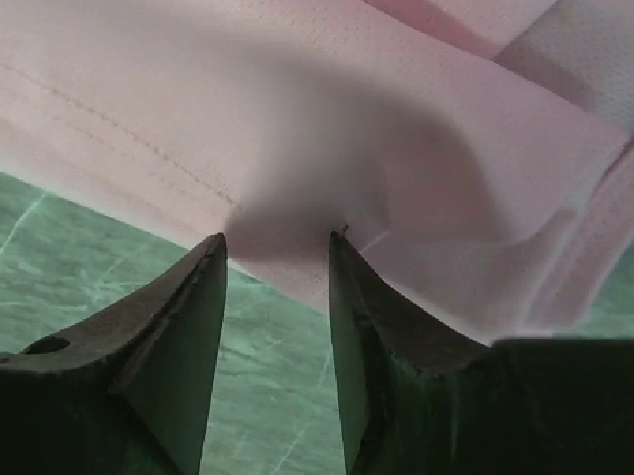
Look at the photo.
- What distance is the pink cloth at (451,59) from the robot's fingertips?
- Close to 0.071 metres.
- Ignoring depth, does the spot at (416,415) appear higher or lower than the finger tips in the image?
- The spot at (416,415) is lower in the image.
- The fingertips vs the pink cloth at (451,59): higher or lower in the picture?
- The fingertips are lower in the picture.
